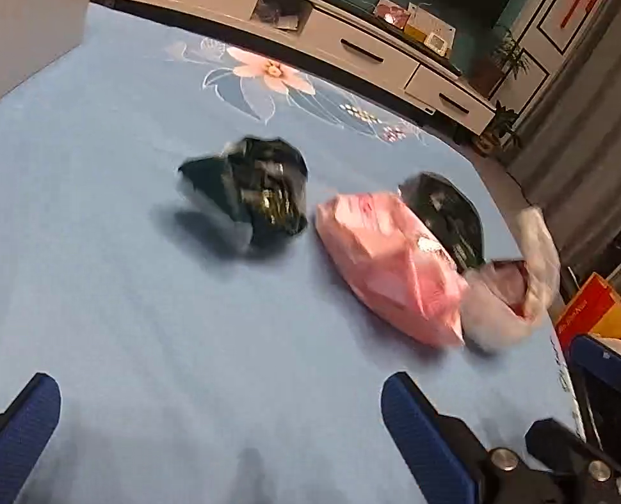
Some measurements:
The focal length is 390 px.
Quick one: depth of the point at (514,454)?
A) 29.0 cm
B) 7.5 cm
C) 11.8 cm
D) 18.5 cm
B
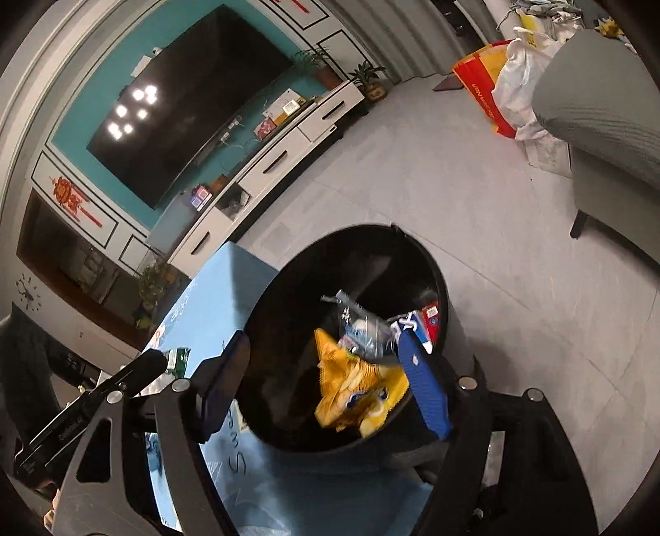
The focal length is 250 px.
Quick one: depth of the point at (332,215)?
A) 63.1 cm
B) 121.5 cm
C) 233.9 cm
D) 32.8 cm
B
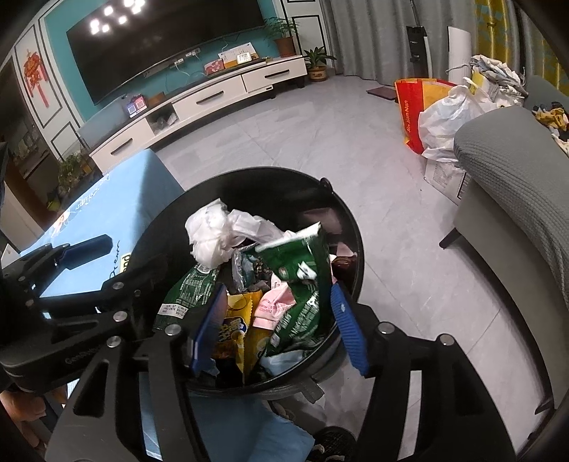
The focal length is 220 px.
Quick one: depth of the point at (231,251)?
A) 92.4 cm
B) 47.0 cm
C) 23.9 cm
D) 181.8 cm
C
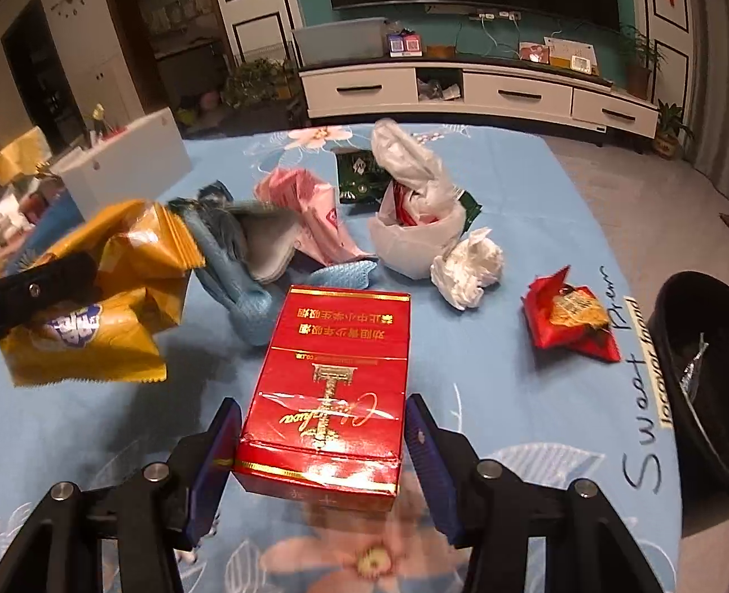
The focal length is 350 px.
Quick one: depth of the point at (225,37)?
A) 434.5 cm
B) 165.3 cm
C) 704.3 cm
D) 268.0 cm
B
